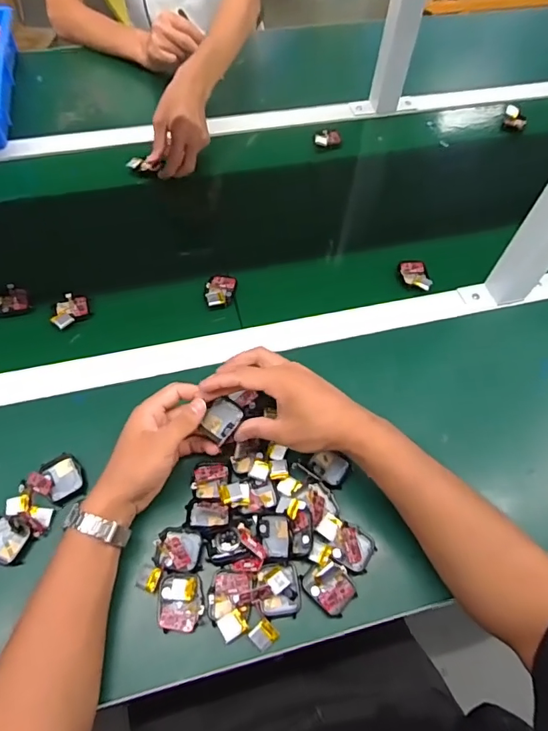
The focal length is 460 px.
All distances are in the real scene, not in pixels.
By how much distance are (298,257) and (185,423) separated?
1042 millimetres

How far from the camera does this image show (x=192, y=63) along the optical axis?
0.685 metres

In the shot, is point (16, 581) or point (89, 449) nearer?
point (16, 581)

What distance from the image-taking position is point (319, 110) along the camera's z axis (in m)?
0.766

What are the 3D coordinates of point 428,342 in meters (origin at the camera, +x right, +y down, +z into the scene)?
(0.177, -0.026, 0.532)

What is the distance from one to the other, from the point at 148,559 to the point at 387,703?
34.7 centimetres

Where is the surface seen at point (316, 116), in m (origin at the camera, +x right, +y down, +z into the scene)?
(0.069, -0.407, 0.759)

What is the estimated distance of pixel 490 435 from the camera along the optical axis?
513mm

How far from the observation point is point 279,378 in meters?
0.411

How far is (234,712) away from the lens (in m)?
0.557

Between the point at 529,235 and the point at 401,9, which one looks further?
the point at 401,9

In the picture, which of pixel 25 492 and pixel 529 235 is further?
pixel 529 235

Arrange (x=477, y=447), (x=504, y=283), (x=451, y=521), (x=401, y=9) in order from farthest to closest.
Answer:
1. (x=401, y=9)
2. (x=504, y=283)
3. (x=477, y=447)
4. (x=451, y=521)

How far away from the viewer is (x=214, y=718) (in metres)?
0.552

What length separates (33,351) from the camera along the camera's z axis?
22.29 inches

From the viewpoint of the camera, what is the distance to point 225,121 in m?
0.757

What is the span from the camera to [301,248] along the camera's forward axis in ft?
4.482

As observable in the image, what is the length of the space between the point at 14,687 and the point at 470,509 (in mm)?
369

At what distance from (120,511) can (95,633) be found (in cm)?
9.3

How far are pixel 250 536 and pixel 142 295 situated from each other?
0.337 metres

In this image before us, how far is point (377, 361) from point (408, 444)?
14.4 cm

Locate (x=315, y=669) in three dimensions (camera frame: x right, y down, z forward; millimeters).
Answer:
(51, 381, 583)

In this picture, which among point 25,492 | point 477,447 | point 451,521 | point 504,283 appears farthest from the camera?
point 504,283
